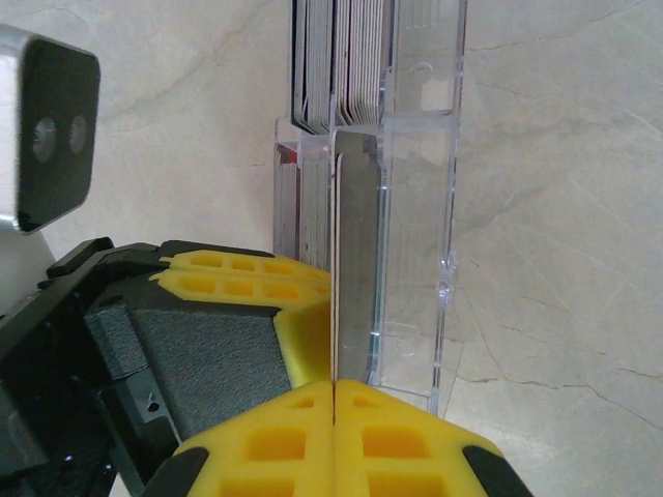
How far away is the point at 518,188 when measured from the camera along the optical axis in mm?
192

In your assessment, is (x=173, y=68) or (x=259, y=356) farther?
(x=173, y=68)

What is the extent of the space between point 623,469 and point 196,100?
30.7cm

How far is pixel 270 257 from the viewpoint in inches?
5.72

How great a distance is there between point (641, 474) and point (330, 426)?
0.200 m

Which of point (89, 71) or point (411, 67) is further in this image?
point (411, 67)

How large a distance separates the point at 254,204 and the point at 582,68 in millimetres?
182

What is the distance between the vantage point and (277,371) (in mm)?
102

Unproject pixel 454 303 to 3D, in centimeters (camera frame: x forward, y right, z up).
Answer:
(21.1, 6.6, -2.8)

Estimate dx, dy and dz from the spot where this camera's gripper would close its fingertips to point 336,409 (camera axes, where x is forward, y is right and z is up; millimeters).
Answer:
(-17, 0, 5)

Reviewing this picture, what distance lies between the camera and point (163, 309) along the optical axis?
97 mm

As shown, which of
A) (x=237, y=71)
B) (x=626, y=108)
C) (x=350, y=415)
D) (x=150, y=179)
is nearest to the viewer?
(x=350, y=415)

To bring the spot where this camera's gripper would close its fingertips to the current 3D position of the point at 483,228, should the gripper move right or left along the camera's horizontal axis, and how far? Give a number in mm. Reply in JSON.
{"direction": "right", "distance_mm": 76}

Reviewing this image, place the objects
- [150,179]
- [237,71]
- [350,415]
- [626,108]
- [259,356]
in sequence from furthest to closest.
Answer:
1. [150,179]
2. [237,71]
3. [626,108]
4. [259,356]
5. [350,415]

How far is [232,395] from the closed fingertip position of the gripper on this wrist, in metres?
0.027

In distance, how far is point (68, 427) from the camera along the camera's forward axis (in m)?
0.092

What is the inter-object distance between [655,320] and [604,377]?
0.034 metres

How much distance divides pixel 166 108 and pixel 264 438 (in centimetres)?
25.7

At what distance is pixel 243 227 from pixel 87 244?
112 millimetres

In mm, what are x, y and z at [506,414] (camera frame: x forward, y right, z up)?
(207, 92, -85)

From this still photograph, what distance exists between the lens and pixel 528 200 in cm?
19.1

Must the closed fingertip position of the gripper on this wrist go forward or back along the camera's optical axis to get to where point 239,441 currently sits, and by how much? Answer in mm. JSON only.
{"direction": "back", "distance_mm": 27}

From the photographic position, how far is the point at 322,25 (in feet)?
0.459

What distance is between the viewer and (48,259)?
0.126 meters

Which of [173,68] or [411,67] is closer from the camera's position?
[411,67]

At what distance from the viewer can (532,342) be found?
0.650 feet

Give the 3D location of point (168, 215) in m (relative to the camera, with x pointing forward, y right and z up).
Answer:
(0.283, -0.110, 0.024)
